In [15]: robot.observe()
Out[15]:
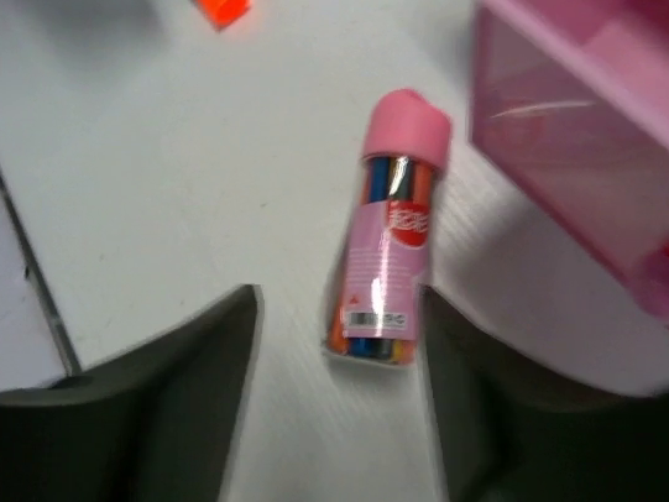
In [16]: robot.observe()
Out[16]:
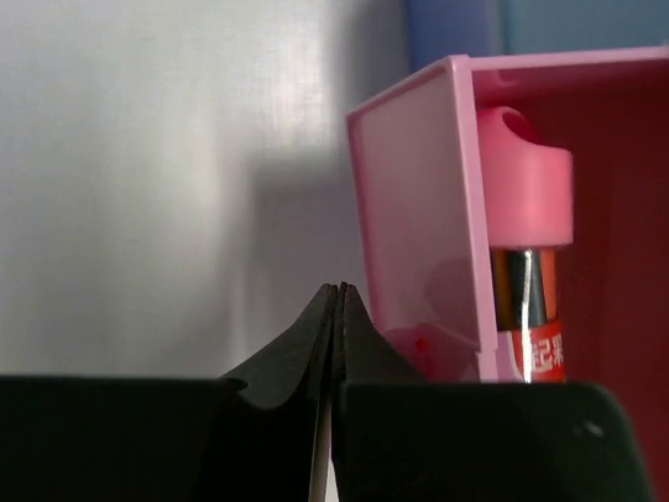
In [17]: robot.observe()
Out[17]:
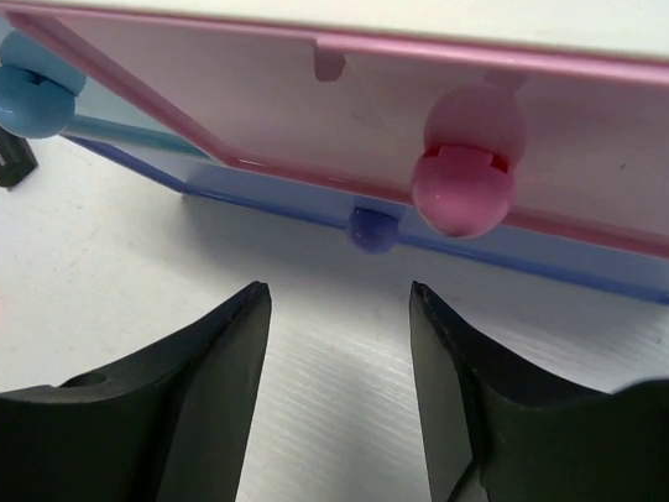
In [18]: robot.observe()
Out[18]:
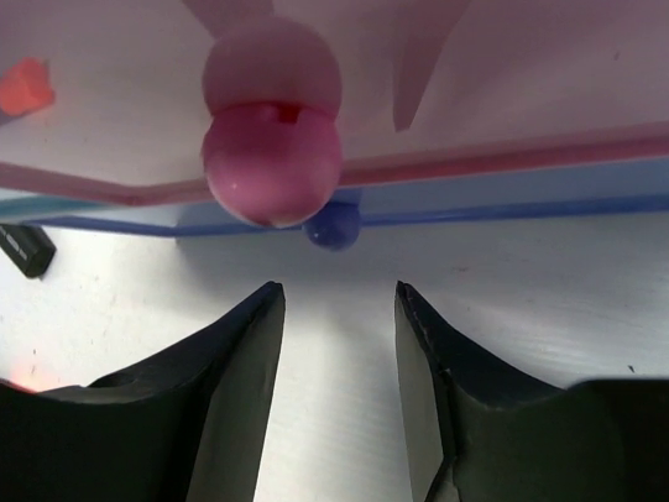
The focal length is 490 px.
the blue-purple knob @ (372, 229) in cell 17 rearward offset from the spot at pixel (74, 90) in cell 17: 4.5 centimetres
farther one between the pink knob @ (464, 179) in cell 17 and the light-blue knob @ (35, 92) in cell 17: the light-blue knob
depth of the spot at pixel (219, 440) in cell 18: 8.4 centimetres
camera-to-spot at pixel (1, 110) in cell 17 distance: 12.0 centimetres
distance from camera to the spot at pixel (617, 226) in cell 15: 12.6 centimetres
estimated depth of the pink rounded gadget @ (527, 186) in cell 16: 11.4 centimetres
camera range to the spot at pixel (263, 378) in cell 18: 12.1 centimetres
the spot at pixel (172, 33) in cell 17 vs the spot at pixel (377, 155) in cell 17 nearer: the spot at pixel (172, 33) in cell 17
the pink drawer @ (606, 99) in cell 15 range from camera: 9.1 centimetres
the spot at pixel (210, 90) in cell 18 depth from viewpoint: 6.8 centimetres
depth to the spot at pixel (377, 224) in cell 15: 21.0 centimetres
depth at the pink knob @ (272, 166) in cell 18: 6.3 centimetres
